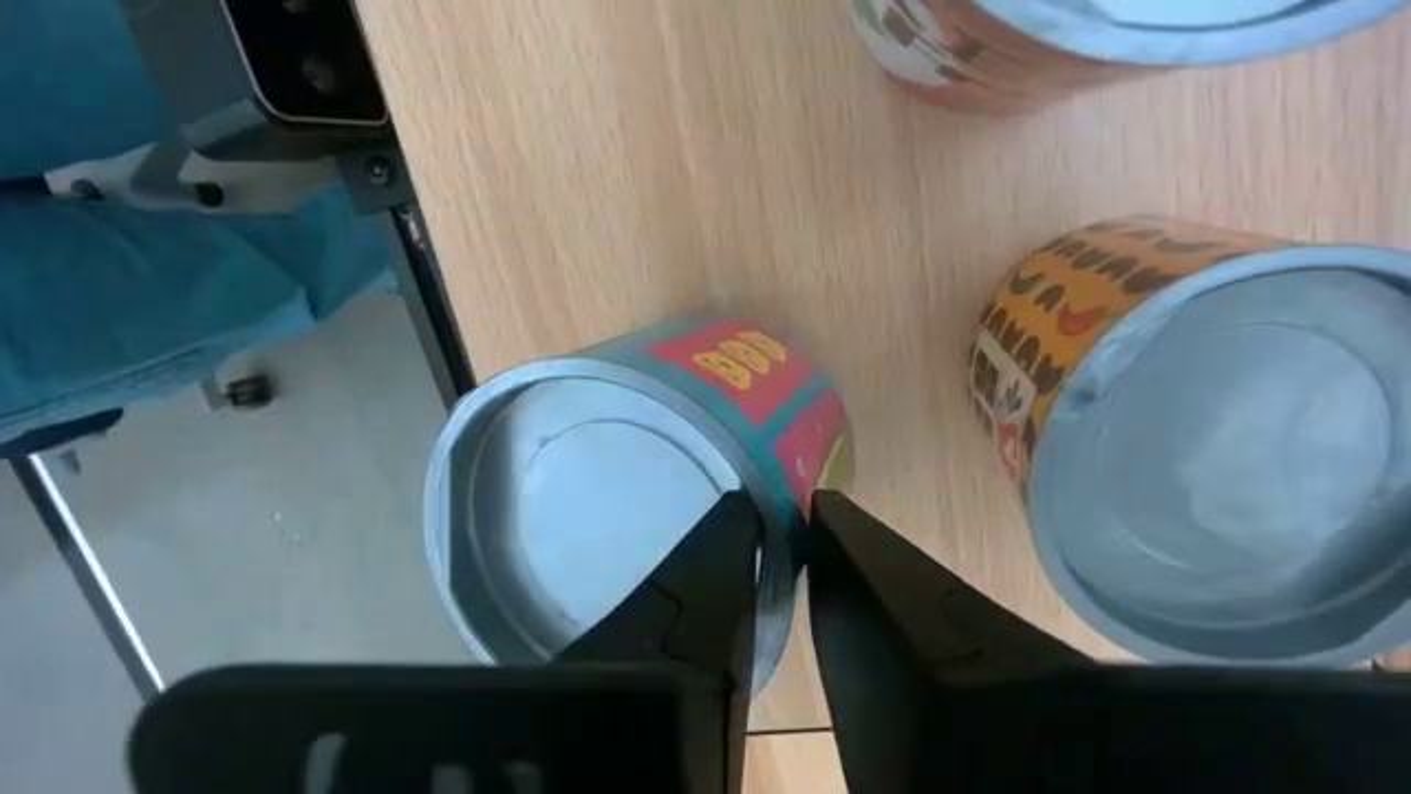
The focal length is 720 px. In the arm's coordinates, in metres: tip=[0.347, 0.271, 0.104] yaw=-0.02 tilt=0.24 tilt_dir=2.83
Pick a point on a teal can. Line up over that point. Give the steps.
Teal can: at (587, 519)
Going straight down, the gripper lands at: (800, 463)
Error right in the image ≈ -0.035 m
Error up in the image ≈ -0.007 m
Image right, in the arm's axes = (cos(yaw), sin(yaw)) = (cos(-0.02), sin(-0.02)) = (1.000, -0.020)
Image up, in the arm's axes = (-sin(yaw), cos(yaw)) = (0.020, 1.000)
Move = error right × image right + error up × image up = -0.035 × (1.000, -0.020) + (-0.007) × (0.020, 1.000) = (-0.035, -0.006) m
New position = tip + move = (0.347, 0.271) + (-0.035, -0.006) = (0.312, 0.265) m
Distance to move = √((-0.035)² + (-0.006)²) = 0.036 m
Lined up before moving (within 0.02 m)? 0.036 ≥ 0.02, so no
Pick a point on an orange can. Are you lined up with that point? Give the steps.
Orange can: at (1202, 420)
Going straight down, the gripper lands at: (800, 463)
Error right in the image ≈ 0.062 m
Error up in the image ≈ 0.014 m
Image right, in the arm's axes = (cos(yaw), sin(yaw)) = (cos(-0.02), sin(-0.02)) = (1.000, -0.020)
Image up, in the arm's axes = (-sin(yaw), cos(yaw)) = (0.020, 1.000)
Move = error right × image right + error up × image up = 0.062 × (1.000, -0.020) + 0.014 × (0.020, 1.000) = (0.062, 0.013) m
New position = tip + move = (0.347, 0.271) + (0.062, 0.013) = (0.409, 0.284) m
Distance to move = √(0.062² + 0.013²) = 0.063 m
Lined up (within 0.02 m)? 0.063 ≥ 0.02, so no
